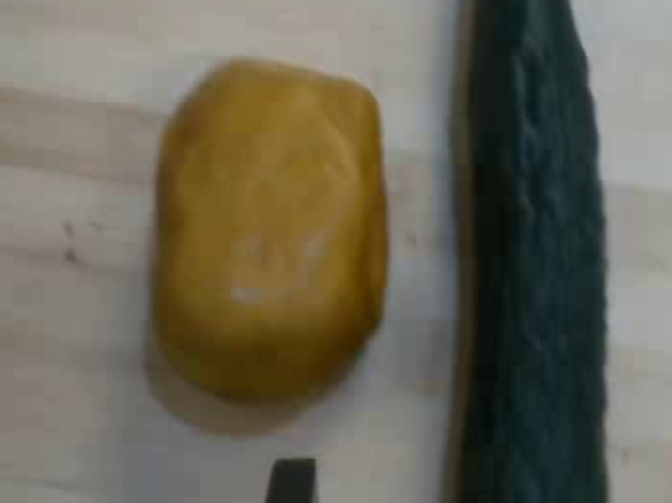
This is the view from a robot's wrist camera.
camera-to-point at (86, 451) distance: 0.298 metres
the point at (295, 413) observed depth: 0.301 metres
the point at (545, 266) depth: 0.285 metres
camera depth of the point at (55, 380): 0.306 metres
the point at (121, 366) observed depth: 0.306 metres
depth reading for the point at (301, 248): 0.268 metres
